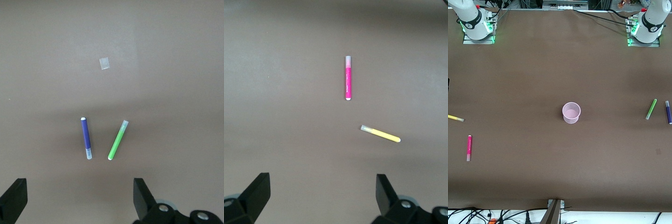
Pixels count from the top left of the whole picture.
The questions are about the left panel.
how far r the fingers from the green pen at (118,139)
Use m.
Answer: Approximately 0.392 meters
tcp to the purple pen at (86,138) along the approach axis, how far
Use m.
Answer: Approximately 0.386 meters
